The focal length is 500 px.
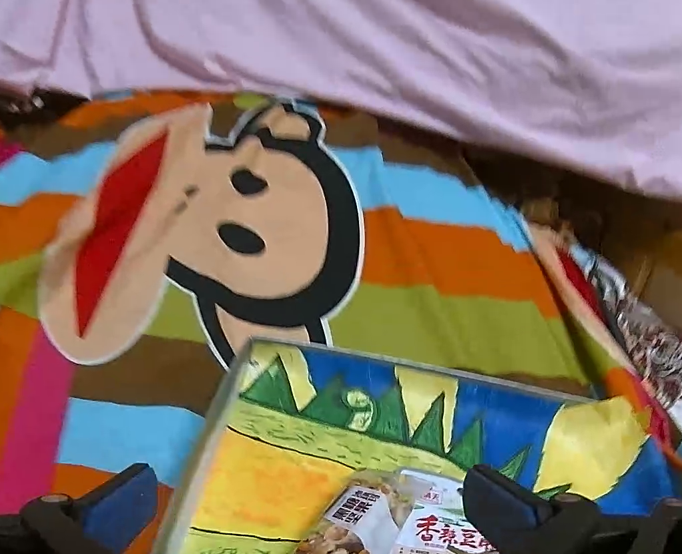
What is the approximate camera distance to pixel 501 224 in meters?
0.536

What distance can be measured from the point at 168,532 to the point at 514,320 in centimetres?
35.4

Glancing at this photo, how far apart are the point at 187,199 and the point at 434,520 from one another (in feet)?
1.123

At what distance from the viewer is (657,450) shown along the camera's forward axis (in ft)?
1.068

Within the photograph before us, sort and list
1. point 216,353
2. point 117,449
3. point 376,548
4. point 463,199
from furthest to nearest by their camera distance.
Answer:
1. point 463,199
2. point 216,353
3. point 117,449
4. point 376,548

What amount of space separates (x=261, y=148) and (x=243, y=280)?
0.539 ft

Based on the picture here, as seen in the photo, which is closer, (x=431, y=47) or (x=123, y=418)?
(x=123, y=418)

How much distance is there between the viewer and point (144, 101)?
1.795 ft

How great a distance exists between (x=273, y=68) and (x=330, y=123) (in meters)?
0.108

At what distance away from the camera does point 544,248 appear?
1.767 ft

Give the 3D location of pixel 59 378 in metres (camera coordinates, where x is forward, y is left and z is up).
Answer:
(0.309, 0.202, -0.068)

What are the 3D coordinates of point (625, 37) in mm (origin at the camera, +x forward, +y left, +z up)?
(500, -360, 317)

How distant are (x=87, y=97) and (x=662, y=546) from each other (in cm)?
72.6

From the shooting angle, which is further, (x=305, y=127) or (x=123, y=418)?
(x=305, y=127)

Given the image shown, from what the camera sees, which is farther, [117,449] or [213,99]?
[213,99]

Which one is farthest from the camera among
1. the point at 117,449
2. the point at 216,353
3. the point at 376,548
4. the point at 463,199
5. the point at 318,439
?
the point at 463,199

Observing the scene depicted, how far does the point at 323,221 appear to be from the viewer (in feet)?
1.589

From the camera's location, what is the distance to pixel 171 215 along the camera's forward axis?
42.7 cm

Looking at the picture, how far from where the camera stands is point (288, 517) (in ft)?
0.918

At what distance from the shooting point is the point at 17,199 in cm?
40.7

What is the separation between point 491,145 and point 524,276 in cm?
19.2

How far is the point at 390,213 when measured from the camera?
50.0 cm

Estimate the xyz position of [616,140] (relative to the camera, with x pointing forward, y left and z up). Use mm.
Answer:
(557, -357, 189)
